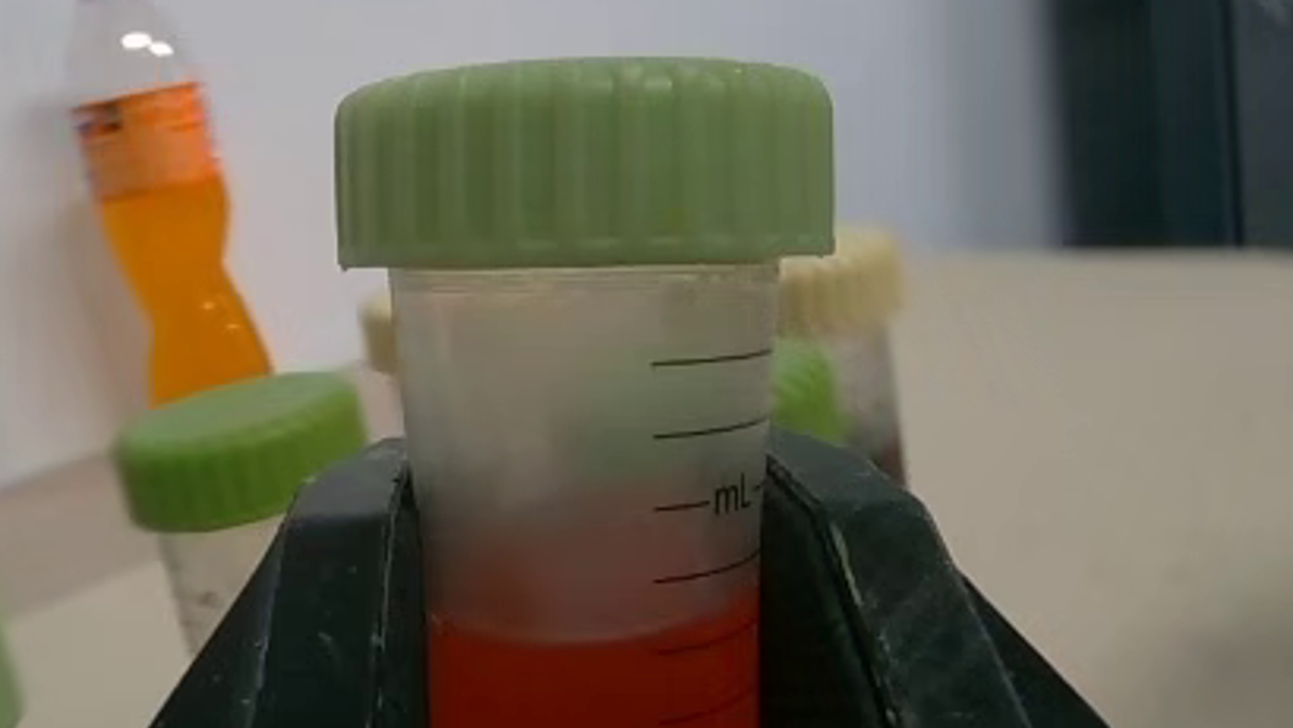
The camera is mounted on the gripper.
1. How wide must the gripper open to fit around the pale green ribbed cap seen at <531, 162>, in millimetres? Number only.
12
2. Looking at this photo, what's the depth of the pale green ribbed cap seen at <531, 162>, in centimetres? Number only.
7.3
